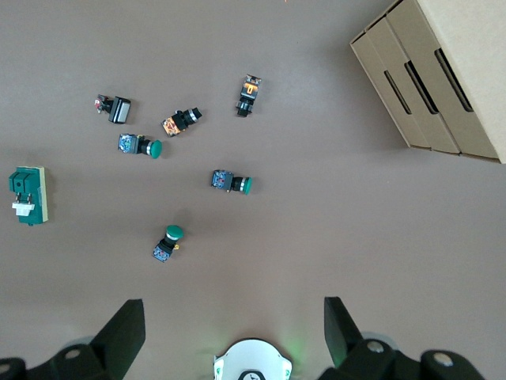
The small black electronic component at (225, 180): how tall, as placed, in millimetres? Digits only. 30
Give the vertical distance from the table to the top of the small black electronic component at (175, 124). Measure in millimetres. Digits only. 27
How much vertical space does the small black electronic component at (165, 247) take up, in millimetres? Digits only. 32
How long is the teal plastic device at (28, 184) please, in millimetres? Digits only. 121
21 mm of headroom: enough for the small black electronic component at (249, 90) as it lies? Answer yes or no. no
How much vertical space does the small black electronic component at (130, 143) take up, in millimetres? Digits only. 32
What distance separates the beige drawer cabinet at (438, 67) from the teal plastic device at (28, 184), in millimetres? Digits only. 742
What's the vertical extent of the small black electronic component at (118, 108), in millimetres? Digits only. 33
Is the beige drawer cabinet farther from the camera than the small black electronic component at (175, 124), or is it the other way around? small black electronic component
